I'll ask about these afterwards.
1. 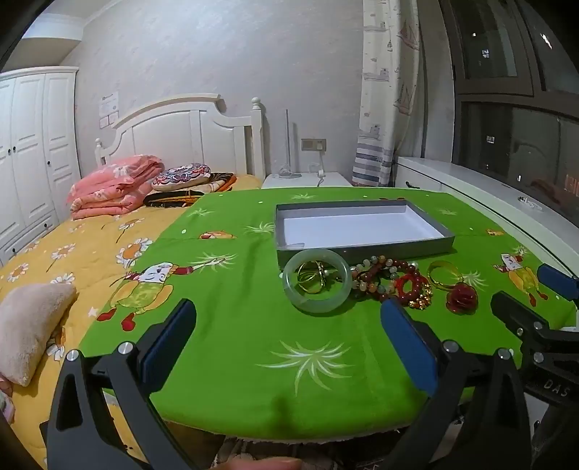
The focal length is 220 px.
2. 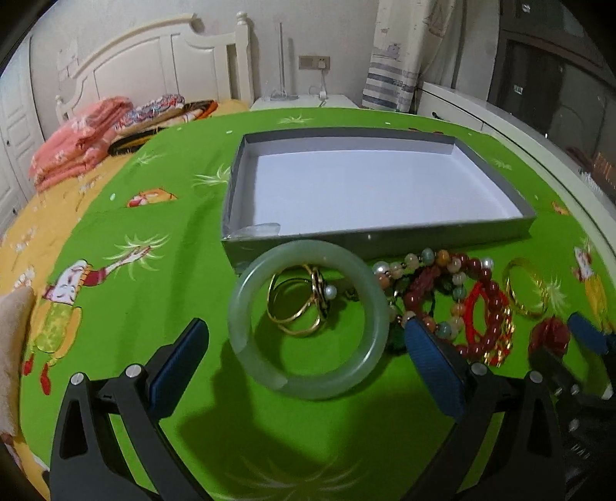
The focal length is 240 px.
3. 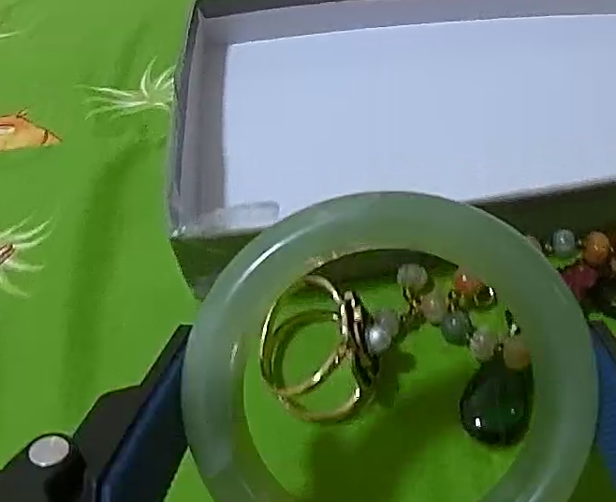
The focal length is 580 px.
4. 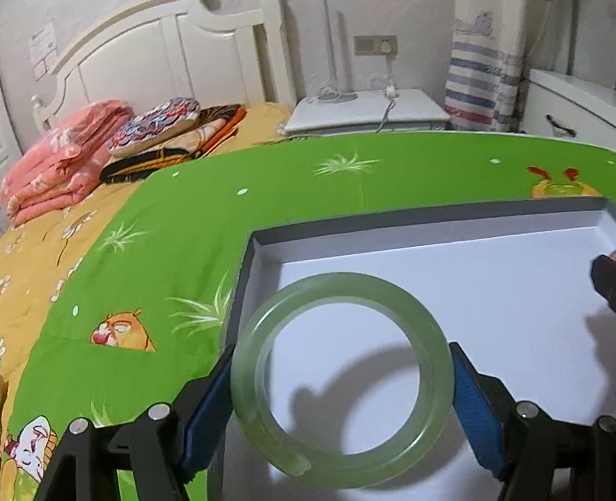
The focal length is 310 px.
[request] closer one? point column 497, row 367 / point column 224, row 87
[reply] point column 497, row 367
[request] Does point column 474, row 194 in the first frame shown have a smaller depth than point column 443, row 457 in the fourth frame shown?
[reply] No
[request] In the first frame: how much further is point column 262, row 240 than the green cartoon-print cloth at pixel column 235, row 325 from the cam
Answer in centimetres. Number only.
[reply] 15.7
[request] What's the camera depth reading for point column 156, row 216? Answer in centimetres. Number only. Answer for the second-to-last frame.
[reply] 22.5
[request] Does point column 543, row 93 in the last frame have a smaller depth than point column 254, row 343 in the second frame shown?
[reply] No
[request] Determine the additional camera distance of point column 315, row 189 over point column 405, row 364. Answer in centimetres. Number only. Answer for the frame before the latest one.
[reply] 5.0
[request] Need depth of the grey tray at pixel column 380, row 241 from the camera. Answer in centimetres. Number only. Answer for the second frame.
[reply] 14.1
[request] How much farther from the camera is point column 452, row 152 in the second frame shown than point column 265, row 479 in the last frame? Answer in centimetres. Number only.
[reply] 16.4
